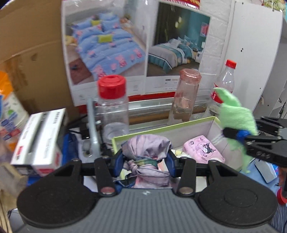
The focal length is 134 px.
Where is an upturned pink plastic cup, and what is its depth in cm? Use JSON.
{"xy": [186, 97], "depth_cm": 31.4}
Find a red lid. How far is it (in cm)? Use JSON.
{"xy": [112, 87], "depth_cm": 21.9}
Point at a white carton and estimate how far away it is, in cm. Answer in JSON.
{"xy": [39, 139], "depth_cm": 18.7}
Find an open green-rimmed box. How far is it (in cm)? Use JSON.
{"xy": [162, 129], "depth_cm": 29.4}
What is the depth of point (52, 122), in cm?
22.8
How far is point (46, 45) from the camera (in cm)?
21.0
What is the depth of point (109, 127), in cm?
28.4
